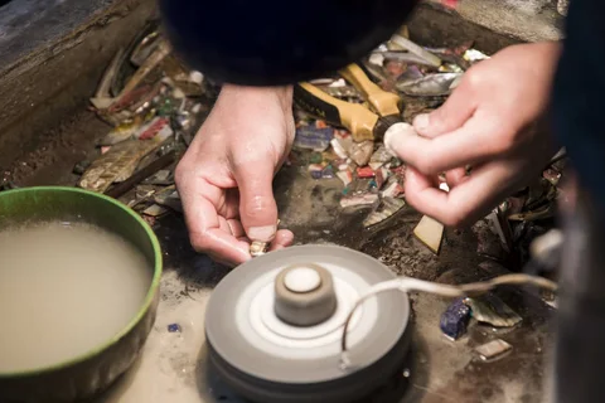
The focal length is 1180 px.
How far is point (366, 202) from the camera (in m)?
1.14
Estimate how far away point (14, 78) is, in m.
1.21
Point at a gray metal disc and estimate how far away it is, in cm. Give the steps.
Location: (304, 362)
Opposite edges: (208, 334), (407, 321)
Span in the image = sqrt((407 - 208)^2 + (334 - 321)^2) = 199 px
Physical span ≈ 15.8 cm
Depth = focal length * physical span / span in the image = 1180 * 15.8 / 199 = 93.7 cm
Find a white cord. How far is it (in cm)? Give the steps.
Location: (439, 291)
Opposite edges: (345, 319), (552, 281)
Span in the image = sqrt((552 - 345)^2 + (319 - 281)^2) = 210 px
Physical span ≈ 15.6 cm
Depth = focal length * physical span / span in the image = 1180 * 15.6 / 210 = 87.7 cm
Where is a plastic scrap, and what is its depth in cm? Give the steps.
Location: (493, 311)
Opposite edges: (466, 300), (521, 321)
Span in the image = sqrt((521 - 466)^2 + (321 - 300)^2) = 59 px
Physical span ≈ 5.0 cm
Depth = focal length * physical span / span in the image = 1180 * 5.0 / 59 = 100.0 cm
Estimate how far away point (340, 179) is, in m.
1.18
